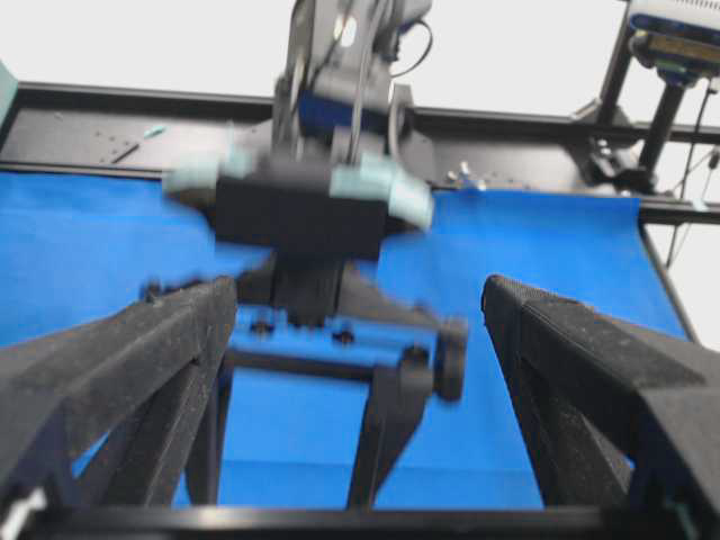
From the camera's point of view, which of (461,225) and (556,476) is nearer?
(556,476)

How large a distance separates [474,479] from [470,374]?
94 mm

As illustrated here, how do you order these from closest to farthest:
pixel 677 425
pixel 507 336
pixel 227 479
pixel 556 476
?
pixel 677 425 < pixel 556 476 < pixel 507 336 < pixel 227 479

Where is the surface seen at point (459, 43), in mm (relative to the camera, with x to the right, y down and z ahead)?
(150, -299, 962)

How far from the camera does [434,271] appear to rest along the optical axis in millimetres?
650

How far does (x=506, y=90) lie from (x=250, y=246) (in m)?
0.78

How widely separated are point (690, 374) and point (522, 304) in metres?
0.04

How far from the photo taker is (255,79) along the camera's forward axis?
950 millimetres

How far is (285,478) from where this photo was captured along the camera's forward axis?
19.07 inches

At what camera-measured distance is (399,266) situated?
652mm

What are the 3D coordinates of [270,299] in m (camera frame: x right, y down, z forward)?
(-0.032, 0.014, 0.298)

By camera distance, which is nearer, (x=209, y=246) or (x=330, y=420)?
(x=330, y=420)

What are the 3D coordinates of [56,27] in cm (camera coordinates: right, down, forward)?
(-39.2, -32.0, 95.9)

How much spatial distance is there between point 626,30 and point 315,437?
1.830ft

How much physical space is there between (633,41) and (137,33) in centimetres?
68.0

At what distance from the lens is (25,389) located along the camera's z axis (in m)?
0.10

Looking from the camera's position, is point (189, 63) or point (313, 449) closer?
point (313, 449)

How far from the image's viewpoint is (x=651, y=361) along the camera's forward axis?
3.99 inches

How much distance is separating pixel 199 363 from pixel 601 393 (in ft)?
0.26

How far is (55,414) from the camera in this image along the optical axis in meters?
0.09

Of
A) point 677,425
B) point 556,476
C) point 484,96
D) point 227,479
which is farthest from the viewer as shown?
point 484,96

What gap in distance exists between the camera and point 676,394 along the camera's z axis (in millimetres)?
91

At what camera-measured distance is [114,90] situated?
2.756 ft
